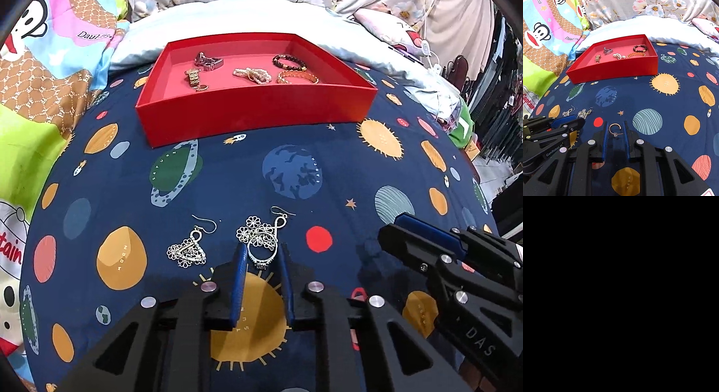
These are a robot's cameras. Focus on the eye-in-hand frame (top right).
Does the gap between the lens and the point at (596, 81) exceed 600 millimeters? no
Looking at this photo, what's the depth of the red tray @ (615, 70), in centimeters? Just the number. 21.1
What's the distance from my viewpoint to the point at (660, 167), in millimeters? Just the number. 60
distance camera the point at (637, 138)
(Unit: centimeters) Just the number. 8.5
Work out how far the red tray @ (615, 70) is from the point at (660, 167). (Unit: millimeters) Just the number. 201
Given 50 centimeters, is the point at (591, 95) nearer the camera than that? yes
